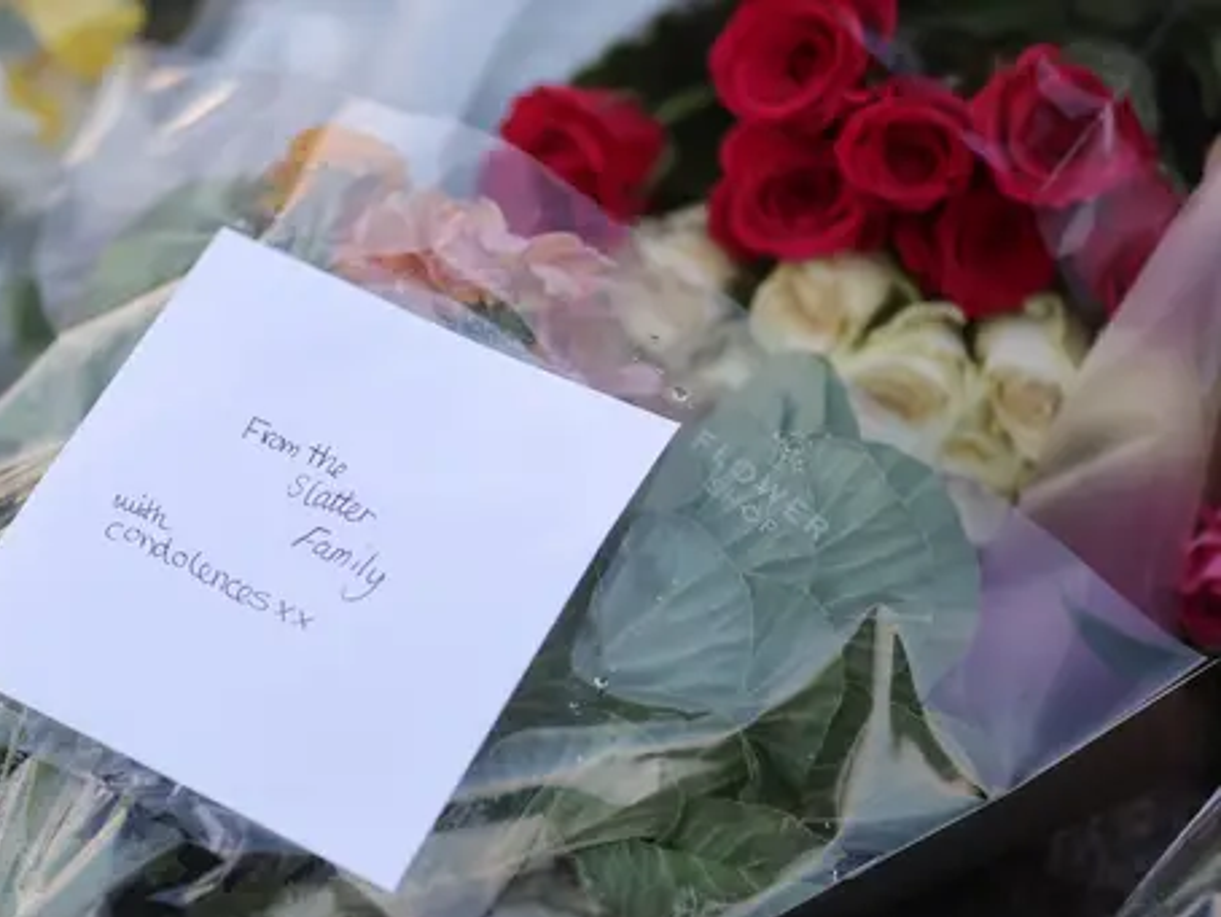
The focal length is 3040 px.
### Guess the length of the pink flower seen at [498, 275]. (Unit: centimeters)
approximately 9.0 cm

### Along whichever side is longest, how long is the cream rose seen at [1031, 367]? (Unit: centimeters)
approximately 4.4 cm

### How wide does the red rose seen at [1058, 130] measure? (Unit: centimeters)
approximately 5.0 cm

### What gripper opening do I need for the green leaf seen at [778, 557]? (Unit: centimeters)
approximately 9.0 cm

